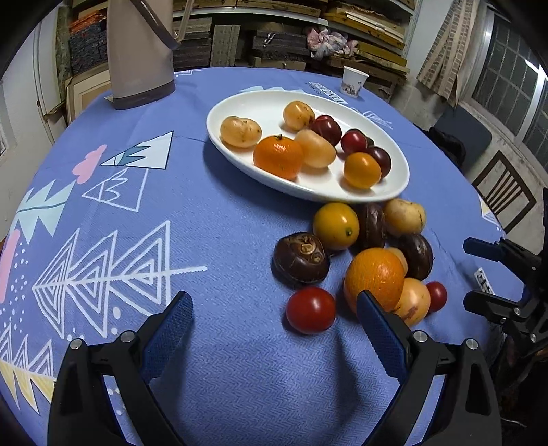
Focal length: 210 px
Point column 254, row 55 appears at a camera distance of 102.6 cm.
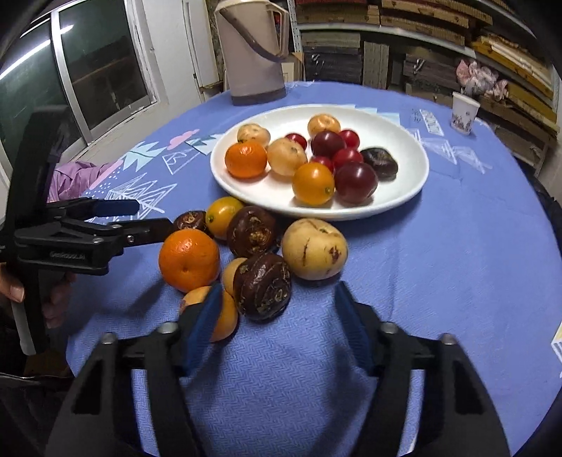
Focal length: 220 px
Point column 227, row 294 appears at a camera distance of 13.1 cm.
